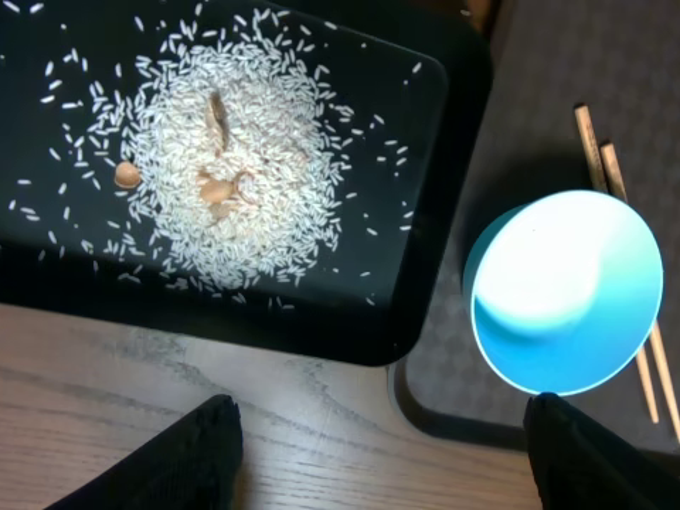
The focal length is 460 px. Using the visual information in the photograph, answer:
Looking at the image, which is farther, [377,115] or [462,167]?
[377,115]

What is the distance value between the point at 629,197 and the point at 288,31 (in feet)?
0.791

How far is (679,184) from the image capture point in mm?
295

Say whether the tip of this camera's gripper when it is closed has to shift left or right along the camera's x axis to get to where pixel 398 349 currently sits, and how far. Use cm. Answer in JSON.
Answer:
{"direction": "right", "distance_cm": 2.6}

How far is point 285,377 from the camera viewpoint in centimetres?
29.5

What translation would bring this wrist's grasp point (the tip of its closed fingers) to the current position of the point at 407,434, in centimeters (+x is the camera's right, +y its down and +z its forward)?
(3.9, 8.9, 21.7)

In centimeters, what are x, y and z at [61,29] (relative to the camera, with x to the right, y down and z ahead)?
(-14.0, -11.4, 24.3)

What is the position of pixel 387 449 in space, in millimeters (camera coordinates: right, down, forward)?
(33, 134, 313)

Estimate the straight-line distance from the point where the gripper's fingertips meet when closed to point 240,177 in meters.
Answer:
0.184

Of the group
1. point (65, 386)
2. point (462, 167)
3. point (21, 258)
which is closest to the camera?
point (462, 167)

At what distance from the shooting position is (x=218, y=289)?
10.85 inches

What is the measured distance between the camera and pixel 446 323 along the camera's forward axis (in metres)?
0.296

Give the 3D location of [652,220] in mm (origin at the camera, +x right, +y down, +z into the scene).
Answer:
(215, -24, 298)

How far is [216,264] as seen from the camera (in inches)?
10.72

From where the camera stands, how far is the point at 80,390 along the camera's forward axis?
11.14 inches

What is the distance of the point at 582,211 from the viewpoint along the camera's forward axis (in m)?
0.265

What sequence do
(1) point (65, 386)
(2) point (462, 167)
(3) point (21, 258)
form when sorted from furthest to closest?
(1) point (65, 386) → (3) point (21, 258) → (2) point (462, 167)

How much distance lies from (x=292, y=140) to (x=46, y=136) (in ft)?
0.415

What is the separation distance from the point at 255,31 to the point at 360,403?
0.232m

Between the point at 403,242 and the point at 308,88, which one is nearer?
the point at 308,88

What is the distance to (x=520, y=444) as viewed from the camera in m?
0.313

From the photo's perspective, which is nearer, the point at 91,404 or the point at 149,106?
the point at 149,106

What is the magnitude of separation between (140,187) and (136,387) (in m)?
0.120

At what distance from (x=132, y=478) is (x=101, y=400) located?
253mm

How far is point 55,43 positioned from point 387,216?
0.194m

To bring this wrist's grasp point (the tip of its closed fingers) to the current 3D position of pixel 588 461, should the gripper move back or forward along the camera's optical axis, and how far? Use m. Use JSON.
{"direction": "back", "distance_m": 0.031}

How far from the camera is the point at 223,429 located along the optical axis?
0.307ft
